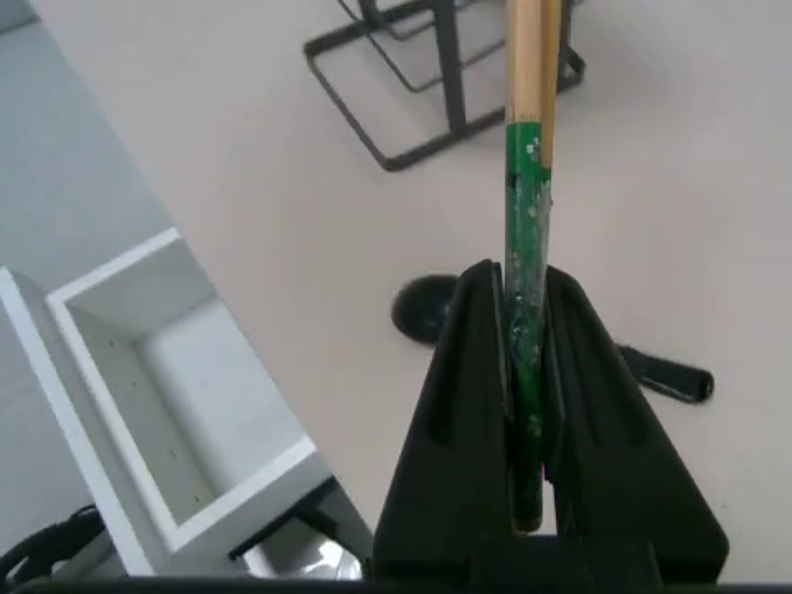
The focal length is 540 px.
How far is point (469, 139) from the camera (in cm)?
38.4
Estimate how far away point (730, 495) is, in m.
0.296
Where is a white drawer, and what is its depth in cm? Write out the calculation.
Location: (193, 451)
Endpoints: (108, 263), (237, 543)
Span in the image = √((237 − 108)² + (543 − 263)²) = 308 px
Physical span ≈ 34.4 cm
Depth = focal length × physical span ÷ span in the image = 540 × 34.4 ÷ 308 = 60.3 cm
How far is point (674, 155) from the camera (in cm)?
40.5
